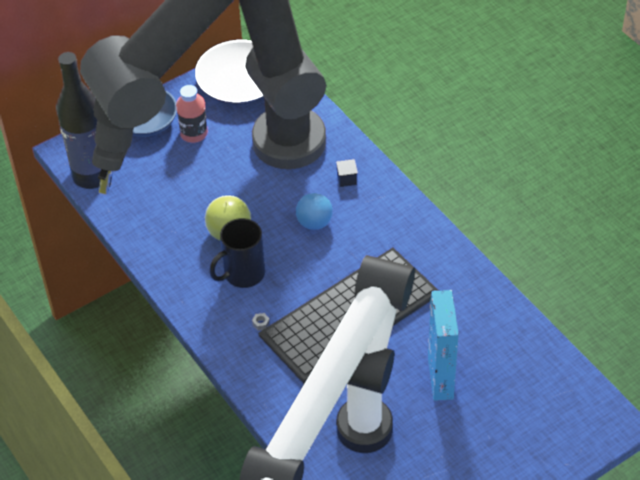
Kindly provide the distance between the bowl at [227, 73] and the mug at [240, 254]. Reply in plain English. A string stretched from the bowl at [227, 73] to the mug at [240, 254] would measure 55 cm.
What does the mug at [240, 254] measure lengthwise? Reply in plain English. At its longest, the mug at [240, 254] measures roughly 12 cm.
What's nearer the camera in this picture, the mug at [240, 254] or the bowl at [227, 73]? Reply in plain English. Comparing how far the mug at [240, 254] and the bowl at [227, 73] are from the camera, the nearer is the mug.
